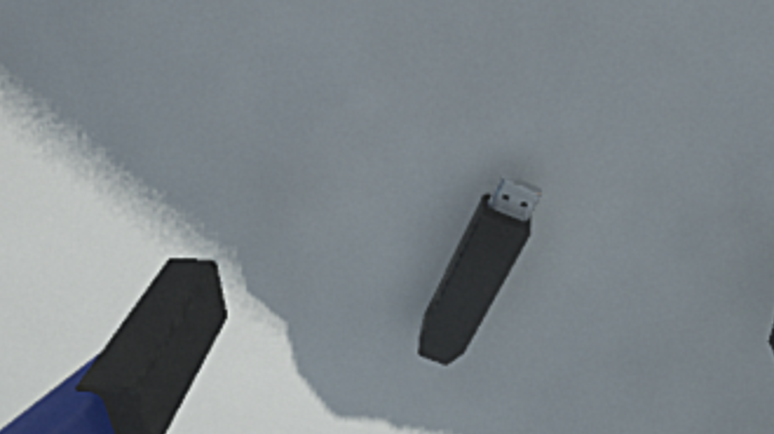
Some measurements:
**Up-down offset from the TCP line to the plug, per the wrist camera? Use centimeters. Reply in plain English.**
On the wrist cam picture, the plug is away from where the fingers aim, vertically, by 0.3cm up.

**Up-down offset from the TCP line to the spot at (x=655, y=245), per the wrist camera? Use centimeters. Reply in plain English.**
On the wrist cam picture, the spot at (x=655, y=245) is away from where the fingers aim, vertically, by 0.6cm up.

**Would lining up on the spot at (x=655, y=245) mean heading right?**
Yes.

